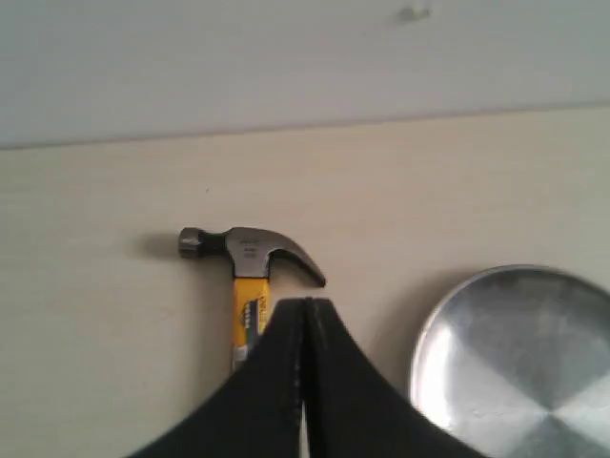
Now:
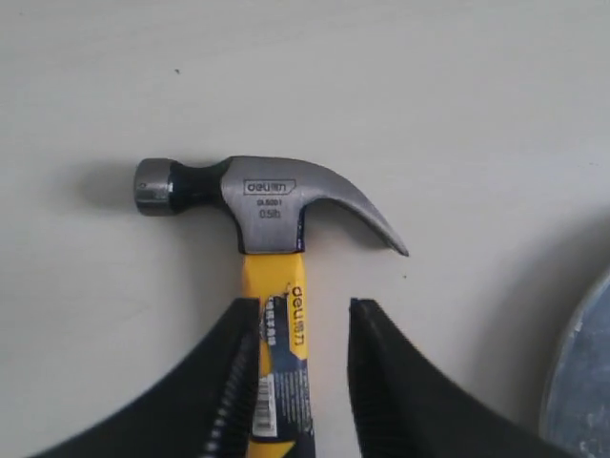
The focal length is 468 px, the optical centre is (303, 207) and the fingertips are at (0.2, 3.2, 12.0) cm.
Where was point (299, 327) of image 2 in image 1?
[263, 319]
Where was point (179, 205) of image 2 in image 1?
[201, 253]
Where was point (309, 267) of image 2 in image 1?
[270, 289]
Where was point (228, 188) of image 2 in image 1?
[229, 242]
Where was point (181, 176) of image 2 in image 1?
[204, 237]
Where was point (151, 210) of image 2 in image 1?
[187, 253]
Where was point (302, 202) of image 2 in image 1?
[269, 250]
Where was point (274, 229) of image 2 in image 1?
[252, 264]
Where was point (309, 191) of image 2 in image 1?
[273, 245]
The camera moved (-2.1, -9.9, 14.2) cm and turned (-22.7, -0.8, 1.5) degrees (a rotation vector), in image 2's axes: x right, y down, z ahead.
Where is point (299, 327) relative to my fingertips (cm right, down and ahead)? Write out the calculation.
In image 1: (263, 319)
Lens distortion: small
Without the rotation = (263, 319) rotated by (22.7, 0.8, -1.5) degrees = (271, 132)
Shift in y = 132 - 327 = -195 px
Pixels from centre = 132 - 207 = -75 px
Depth = (focal length · move down - pixels from centre · move ahead) / shift = (468 · (-9.9) - (-75) · 14.2) / (-195) = (-4633.2 - (-1065)) / (-195) = -3568.2 / (-195) = 18.3 cm
Right of the camera = (x - centre x) · depth / focal length = (299 - 303) · 18.3 / 468 = -0.2 cm
Down from the camera = (y - centre y) · depth / focal length = (327 - 207) · 18.3 / 468 = 4.7 cm
Offset = (right, down, depth) - fingertips = (-0.2, 4.7, 18.3) - (0.2, 3.2, 12.0) = (-0.4, 1.5, 6.3) cm
If I closed now, would that point be between the fingertips? no
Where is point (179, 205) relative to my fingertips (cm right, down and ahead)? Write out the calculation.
In image 1: (201, 253)
Lens distortion: small
Without the rotation = (201, 253) rotated by (22.7, 0.8, -1.5) degrees = (203, 66)
Shift in y = 66 - 205 = -139 px
Pixels from centre = 66 - 207 = -141 px
Depth = (focal length · move down - pixels from centre · move ahead) / shift = (468 · (-9.9) - (-141) · 14.2) / (-139) = (-4633.2 - (-2002.2)) / (-139) = -2631 / (-139) = 18.9 cm
Right of the camera = (x - centre x) · depth / focal length = (179 - 303) · 18.9 / 468 = -5.0 cm
Down from the camera = (y - centre y) · depth / focal length = (205 - 207) · 18.9 / 468 = -0.1 cm
Offset = (right, down, depth) - fingertips = (-5.0, -0.1, 18.9) - (0.2, 3.2, 12.0) = (-5.2, -3.3, 6.9) cm
If I closed now, would that point be between the fingertips? no
